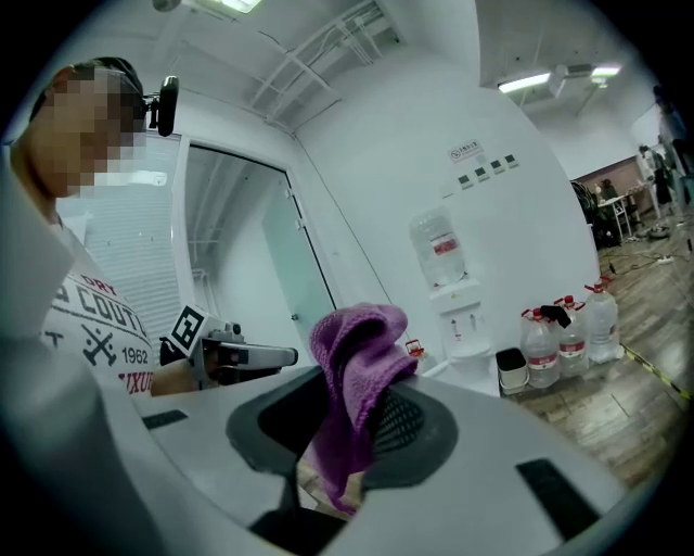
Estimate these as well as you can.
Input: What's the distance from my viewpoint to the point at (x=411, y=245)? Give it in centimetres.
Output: 111.8 cm
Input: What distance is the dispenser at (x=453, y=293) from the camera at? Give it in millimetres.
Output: 790 mm
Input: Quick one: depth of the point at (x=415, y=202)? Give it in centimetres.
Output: 104.5 cm
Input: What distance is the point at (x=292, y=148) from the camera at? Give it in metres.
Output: 1.396 m
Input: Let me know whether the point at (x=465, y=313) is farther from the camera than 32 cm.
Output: Yes
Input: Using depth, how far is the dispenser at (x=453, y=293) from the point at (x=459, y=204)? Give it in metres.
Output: 0.601 m
